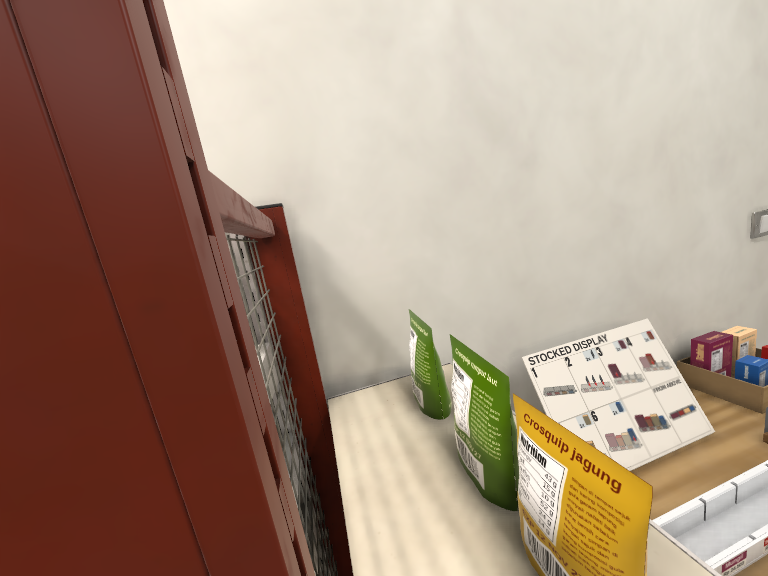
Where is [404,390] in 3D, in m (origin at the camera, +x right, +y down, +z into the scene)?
(0.042, 0.212, 0.606)

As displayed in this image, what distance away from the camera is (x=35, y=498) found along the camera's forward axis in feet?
0.209

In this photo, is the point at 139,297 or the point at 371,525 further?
the point at 371,525

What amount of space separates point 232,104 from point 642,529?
757 mm

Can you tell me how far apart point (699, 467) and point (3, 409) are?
41.29 inches

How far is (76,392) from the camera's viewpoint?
63mm

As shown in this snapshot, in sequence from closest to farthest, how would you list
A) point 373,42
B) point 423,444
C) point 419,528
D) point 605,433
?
point 419,528
point 423,444
point 373,42
point 605,433

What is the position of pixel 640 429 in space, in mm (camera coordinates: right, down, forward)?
(617, 341, 706)

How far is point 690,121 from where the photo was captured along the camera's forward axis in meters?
0.840

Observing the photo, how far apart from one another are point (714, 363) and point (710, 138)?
667 mm

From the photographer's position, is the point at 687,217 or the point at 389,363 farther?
the point at 687,217

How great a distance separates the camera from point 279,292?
0.551 m

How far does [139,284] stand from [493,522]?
0.398 m

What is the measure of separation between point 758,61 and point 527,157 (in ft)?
2.825

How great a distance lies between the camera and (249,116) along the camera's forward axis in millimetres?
556

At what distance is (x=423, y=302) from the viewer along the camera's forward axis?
0.701m

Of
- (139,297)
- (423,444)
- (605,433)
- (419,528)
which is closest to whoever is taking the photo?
(139,297)

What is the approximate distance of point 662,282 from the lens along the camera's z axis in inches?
35.41

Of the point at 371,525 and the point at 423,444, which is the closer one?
the point at 371,525

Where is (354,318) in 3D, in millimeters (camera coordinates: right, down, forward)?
(-67, 69, 662)

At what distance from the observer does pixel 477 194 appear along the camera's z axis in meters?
0.699

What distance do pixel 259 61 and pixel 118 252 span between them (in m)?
0.663

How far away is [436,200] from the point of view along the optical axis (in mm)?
675
